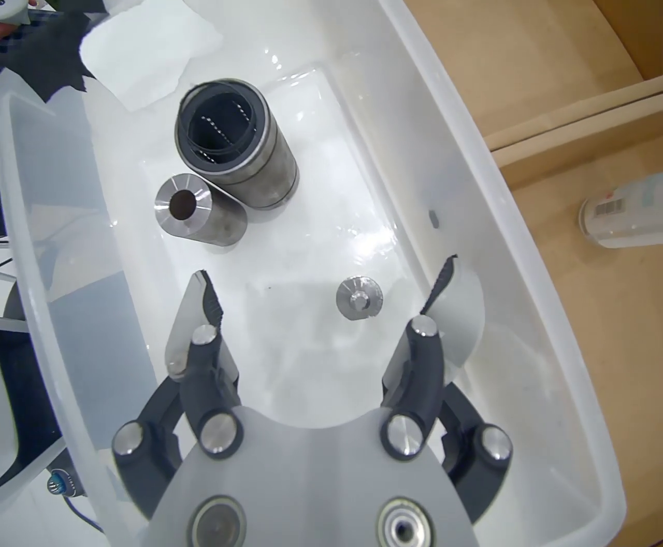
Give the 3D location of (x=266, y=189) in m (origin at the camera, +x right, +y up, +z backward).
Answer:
(-0.036, 0.044, -0.153)

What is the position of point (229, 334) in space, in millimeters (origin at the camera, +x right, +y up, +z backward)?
(-74, -57, -190)

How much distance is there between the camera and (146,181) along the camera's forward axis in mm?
201

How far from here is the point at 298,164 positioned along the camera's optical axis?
19.0cm

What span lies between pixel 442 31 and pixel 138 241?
0.956 ft

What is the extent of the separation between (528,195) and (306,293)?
0.17 m

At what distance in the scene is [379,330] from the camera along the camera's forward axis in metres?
0.18

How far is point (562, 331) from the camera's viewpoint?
0.08m

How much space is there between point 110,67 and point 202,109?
68mm

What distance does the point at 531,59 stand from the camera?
16.7 cm

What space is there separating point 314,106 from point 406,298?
16.2 cm

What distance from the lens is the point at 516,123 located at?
0.549 feet

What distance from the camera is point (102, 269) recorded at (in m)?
0.20

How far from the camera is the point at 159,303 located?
0.641 ft

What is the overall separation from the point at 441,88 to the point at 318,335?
0.523 ft

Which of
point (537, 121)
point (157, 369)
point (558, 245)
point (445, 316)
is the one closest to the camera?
point (445, 316)

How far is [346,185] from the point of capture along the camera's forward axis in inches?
7.28

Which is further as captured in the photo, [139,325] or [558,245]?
[139,325]

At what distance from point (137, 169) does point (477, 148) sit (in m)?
0.24

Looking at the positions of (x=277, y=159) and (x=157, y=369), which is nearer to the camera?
(x=277, y=159)

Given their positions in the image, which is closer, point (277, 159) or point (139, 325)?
point (277, 159)

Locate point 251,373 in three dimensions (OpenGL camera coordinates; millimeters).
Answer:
(-56, -86, -187)

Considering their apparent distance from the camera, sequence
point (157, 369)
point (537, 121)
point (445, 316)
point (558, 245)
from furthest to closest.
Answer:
point (157, 369)
point (558, 245)
point (537, 121)
point (445, 316)
